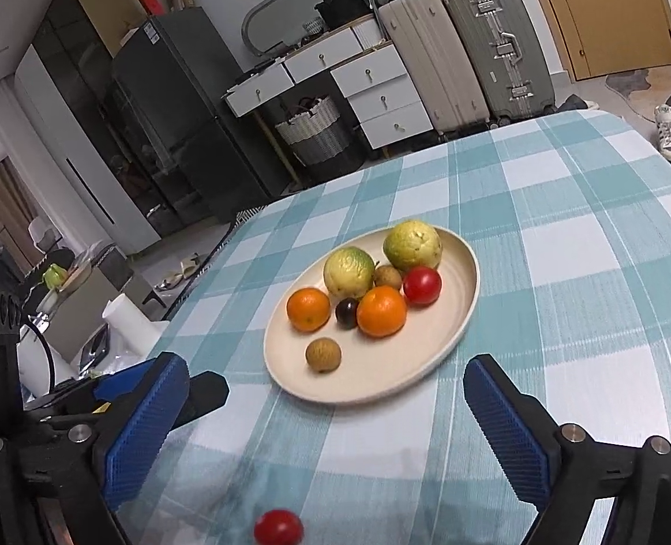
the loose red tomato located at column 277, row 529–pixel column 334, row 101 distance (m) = 2.26
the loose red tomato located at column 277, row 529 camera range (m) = 0.19
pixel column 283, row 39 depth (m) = 2.03
